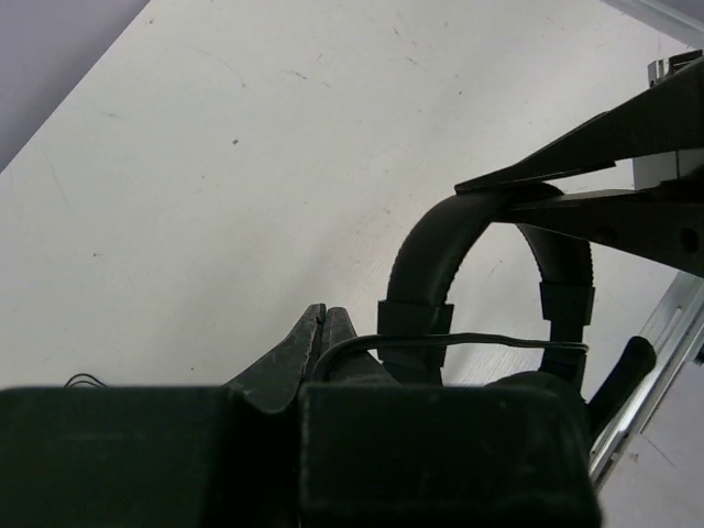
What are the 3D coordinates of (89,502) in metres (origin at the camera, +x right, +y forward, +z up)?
(-0.017, 0.029, -0.016)

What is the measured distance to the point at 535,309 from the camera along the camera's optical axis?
449 mm

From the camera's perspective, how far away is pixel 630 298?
44.4 cm

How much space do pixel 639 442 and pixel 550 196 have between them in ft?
1.187

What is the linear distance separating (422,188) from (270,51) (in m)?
0.255

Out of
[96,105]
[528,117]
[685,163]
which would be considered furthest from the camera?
[96,105]

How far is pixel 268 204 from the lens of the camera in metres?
0.490

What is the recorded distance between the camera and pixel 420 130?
49.3cm

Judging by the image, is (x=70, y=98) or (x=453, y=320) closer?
(x=453, y=320)

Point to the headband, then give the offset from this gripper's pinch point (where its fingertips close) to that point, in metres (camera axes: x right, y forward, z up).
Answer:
[424, 253], offset (0.038, 0.025, 0.023)

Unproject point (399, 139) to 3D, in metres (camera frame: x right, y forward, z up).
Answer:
(0.064, 0.493, 0.147)

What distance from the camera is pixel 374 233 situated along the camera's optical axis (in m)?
0.475

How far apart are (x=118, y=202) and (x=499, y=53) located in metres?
0.481

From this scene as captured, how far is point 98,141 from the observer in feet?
1.704

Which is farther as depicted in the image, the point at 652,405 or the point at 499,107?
the point at 499,107

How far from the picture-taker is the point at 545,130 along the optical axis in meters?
0.482

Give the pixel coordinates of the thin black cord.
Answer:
[483,341]

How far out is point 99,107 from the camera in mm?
527

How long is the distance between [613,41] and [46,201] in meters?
0.692
